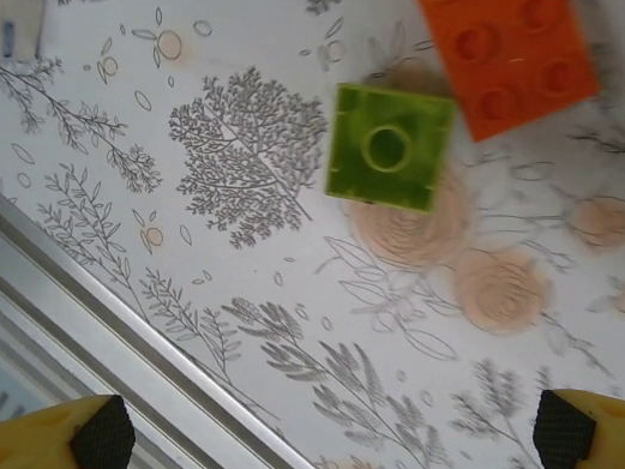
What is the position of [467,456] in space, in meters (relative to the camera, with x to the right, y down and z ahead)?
(0.061, 0.087, 0.180)

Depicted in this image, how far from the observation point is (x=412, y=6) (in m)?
0.13

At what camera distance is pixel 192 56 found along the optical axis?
158 millimetres

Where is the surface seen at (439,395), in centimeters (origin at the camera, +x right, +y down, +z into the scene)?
(4.8, 6.1, 17.5)

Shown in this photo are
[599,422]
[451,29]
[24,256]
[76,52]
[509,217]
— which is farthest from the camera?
[24,256]

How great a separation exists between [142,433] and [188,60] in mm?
176

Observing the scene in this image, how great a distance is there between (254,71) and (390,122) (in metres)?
0.05

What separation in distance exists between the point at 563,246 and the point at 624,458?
0.294 ft

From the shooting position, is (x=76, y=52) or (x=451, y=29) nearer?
(x=451, y=29)

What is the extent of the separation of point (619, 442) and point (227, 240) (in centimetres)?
13.9

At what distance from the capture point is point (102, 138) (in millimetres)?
179

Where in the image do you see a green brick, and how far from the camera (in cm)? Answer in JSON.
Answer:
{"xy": [388, 146], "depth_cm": 13.0}

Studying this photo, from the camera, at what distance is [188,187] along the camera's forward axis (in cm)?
17.6

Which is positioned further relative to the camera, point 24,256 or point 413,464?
point 24,256

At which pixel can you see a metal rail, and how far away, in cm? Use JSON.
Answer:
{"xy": [122, 358], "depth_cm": 21.6}

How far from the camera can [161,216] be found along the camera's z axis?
0.603 feet

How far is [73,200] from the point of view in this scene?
193mm

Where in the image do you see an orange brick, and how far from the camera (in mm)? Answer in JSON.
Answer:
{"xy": [504, 32], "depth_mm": 112}

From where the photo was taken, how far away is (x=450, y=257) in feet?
0.51

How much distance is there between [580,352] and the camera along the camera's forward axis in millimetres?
153
